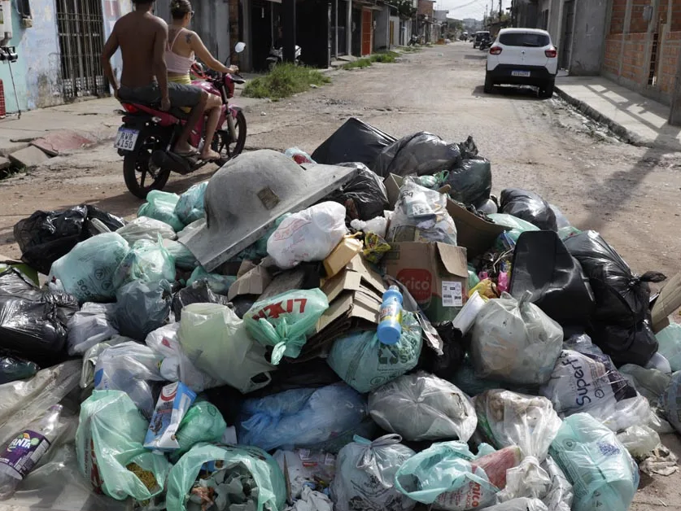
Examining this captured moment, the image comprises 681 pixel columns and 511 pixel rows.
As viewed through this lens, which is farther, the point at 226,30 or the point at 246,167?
the point at 226,30

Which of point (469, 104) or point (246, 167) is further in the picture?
point (469, 104)

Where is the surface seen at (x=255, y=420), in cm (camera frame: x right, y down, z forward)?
(-32, 61, 252)

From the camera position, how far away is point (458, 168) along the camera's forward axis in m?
4.49

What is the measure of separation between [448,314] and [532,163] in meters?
5.19

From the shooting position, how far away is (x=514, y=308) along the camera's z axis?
9.15 ft

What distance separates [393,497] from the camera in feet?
7.46

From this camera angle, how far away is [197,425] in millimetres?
2368

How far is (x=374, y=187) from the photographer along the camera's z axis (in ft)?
12.9

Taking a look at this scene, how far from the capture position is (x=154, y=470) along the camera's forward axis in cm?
225

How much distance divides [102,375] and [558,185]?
5.37 m

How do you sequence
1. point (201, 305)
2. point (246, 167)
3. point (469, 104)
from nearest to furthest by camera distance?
point (201, 305) < point (246, 167) < point (469, 104)

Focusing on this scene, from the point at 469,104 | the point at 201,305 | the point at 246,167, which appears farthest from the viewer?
the point at 469,104

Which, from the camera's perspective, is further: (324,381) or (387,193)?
(387,193)

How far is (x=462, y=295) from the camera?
3098mm

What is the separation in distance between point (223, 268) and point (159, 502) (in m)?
1.45

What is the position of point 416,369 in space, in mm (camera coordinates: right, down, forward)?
(294, 443, 2671)

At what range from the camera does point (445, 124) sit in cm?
1045

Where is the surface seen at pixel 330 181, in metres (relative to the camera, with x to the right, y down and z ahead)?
(-0.06, -0.41, 3.73)

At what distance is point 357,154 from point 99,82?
9.45 m

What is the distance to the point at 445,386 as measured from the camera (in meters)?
2.57

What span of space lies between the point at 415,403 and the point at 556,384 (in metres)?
0.67

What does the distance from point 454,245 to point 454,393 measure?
969 millimetres
